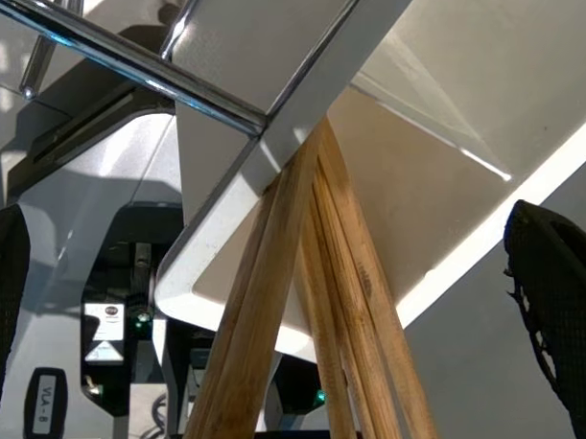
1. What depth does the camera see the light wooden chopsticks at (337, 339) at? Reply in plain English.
By my estimate, the light wooden chopsticks at (337, 339) are 6.6 in from the camera.
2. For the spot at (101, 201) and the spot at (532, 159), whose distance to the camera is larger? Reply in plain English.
Measured from the camera, the farther of the spot at (101, 201) and the spot at (532, 159) is the spot at (101, 201).
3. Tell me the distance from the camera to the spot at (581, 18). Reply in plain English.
The spot at (581, 18) appears at a camera distance of 6.9 in.
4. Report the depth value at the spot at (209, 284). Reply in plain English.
Along the camera's viewing axis, the spot at (209, 284) is 6.6 in out.
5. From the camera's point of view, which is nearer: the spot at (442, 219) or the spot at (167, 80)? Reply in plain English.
In the comparison between the spot at (442, 219) and the spot at (167, 80), the closer to the camera is the spot at (167, 80).
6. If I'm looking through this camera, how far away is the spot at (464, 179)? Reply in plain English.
From the viewpoint of this photo, the spot at (464, 179) is 7.4 in away.
